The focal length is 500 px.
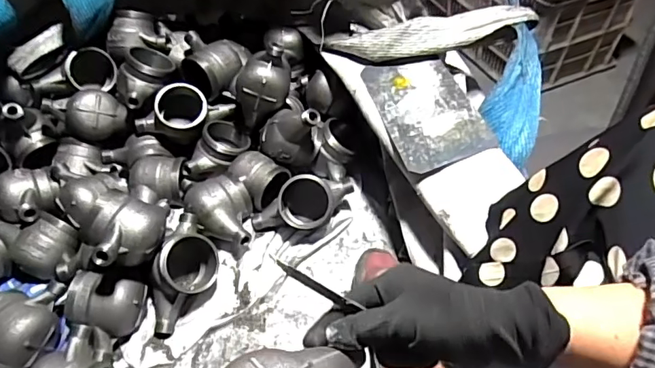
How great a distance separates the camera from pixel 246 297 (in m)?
0.71

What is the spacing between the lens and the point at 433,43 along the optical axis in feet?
2.43

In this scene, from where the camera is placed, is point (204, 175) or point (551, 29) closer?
point (204, 175)

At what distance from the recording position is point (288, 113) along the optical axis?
782 mm

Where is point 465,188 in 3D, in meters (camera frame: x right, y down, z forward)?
(0.170, 0.005, 0.621)

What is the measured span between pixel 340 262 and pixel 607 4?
2.726ft

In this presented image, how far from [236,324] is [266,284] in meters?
0.07

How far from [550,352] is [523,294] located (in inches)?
1.53

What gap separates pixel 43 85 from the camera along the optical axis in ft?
2.74

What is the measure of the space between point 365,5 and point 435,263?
0.41m

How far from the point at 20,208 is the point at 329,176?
463 millimetres

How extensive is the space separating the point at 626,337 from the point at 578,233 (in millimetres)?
124

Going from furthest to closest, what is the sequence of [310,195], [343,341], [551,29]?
[551,29] → [310,195] → [343,341]

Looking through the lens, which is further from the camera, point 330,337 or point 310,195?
point 310,195

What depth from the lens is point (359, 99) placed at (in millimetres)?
748

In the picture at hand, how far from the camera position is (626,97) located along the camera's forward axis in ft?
2.36

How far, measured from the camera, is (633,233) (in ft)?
1.25

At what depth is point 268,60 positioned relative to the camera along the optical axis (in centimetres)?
76.3

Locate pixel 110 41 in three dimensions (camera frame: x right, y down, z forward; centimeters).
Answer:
(-36.5, -24.0, 84.4)

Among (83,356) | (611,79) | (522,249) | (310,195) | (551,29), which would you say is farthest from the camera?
(611,79)

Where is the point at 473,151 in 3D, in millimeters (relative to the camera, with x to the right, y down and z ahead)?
(185, -42, 637)

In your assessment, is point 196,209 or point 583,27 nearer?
point 196,209

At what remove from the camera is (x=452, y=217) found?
611mm
